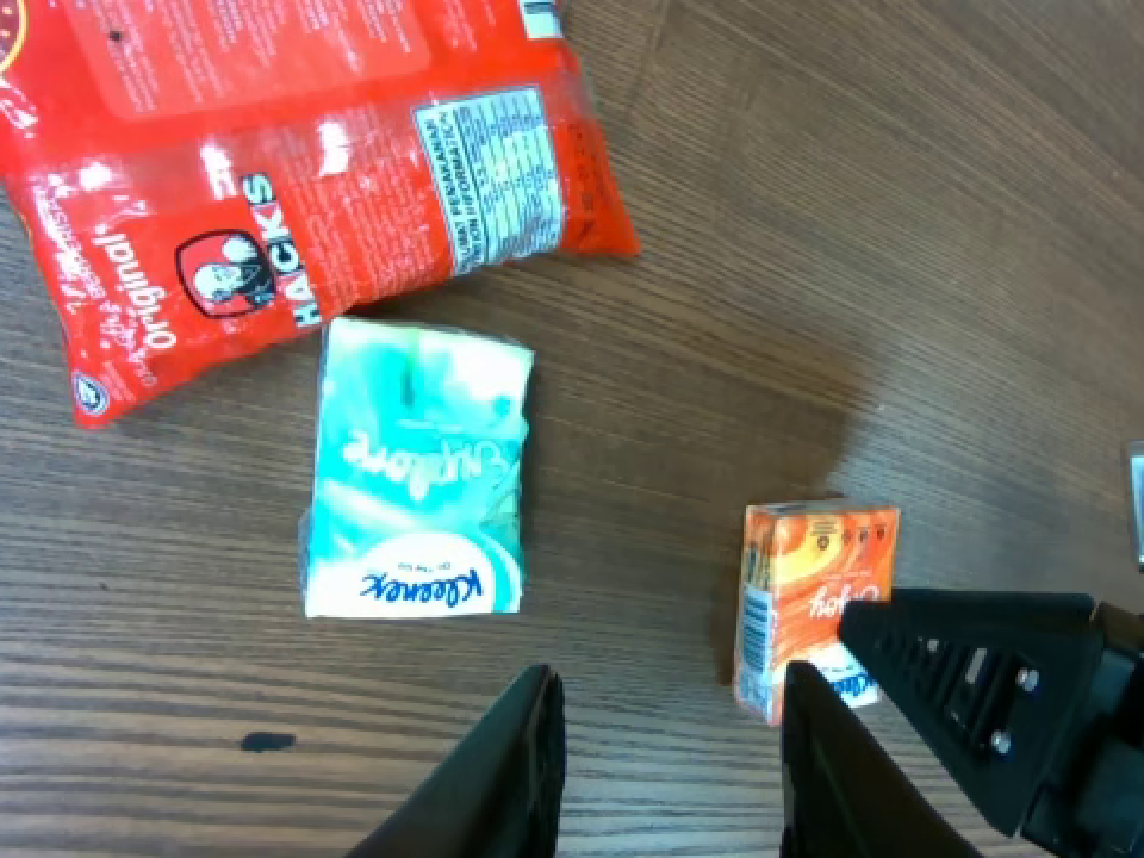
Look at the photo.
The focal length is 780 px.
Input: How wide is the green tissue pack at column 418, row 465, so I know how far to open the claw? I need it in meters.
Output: around 0.050 meters
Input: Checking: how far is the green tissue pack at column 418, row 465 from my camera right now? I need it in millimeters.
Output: around 188 millimeters
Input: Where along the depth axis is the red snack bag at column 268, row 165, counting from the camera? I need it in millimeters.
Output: around 160 millimeters
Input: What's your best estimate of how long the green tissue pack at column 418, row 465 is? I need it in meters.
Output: around 0.072 meters
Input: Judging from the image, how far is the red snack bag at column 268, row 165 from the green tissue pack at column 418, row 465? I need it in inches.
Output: around 2.9 inches
